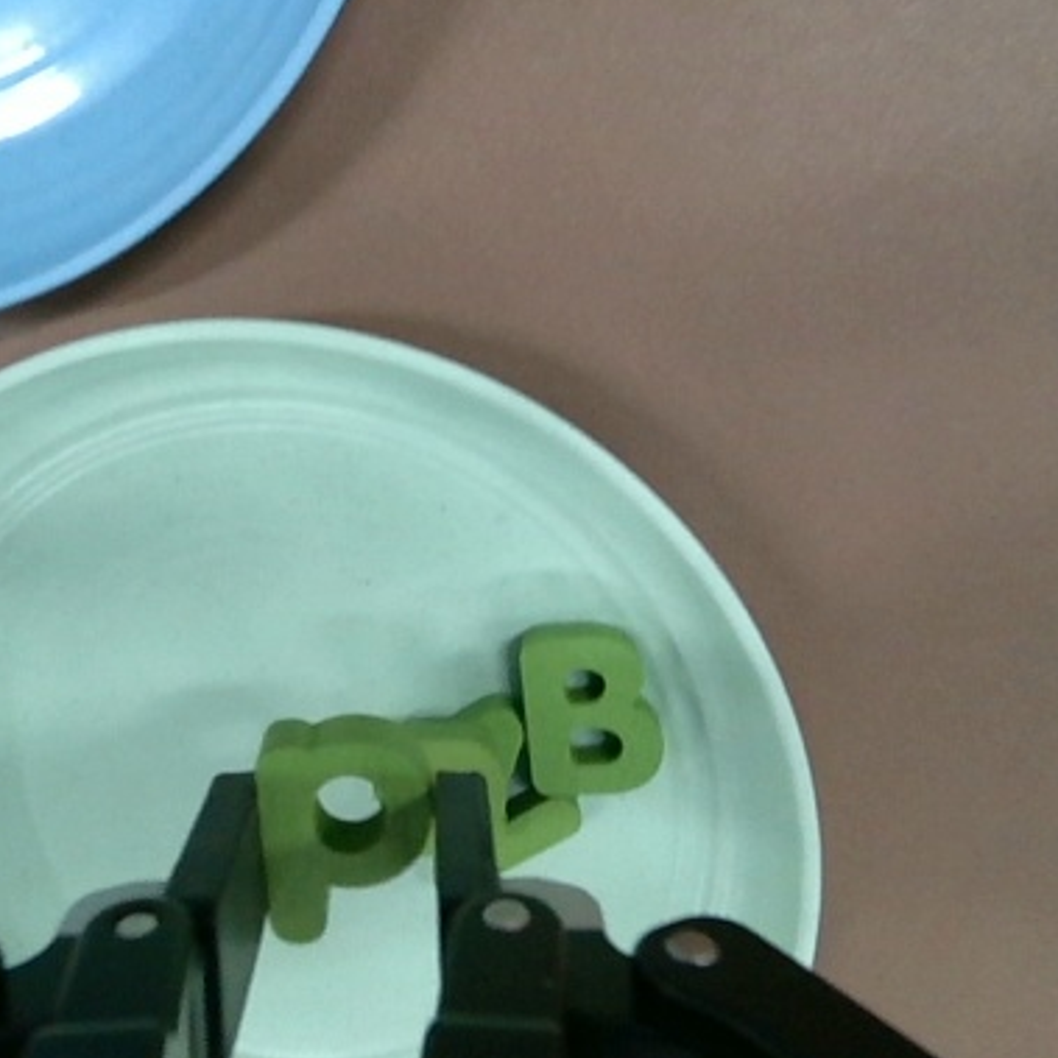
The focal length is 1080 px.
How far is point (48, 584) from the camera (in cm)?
21.1
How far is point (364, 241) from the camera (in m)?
0.200
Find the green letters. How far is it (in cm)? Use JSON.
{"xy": [573, 724], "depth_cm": 19.6}
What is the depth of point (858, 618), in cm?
20.2
